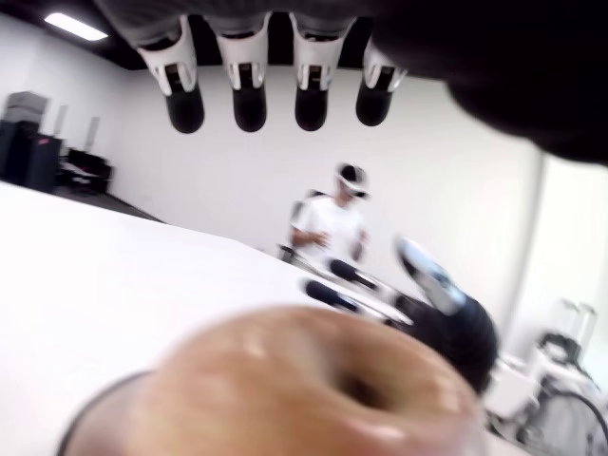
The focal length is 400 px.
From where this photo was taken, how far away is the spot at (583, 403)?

15.7 cm from the camera.

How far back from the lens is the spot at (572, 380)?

It's roughly 17.4 cm from the lens.

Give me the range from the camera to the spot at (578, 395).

About 16.3 cm.

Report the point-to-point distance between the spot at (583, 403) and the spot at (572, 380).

Best guess: 2.0 cm.

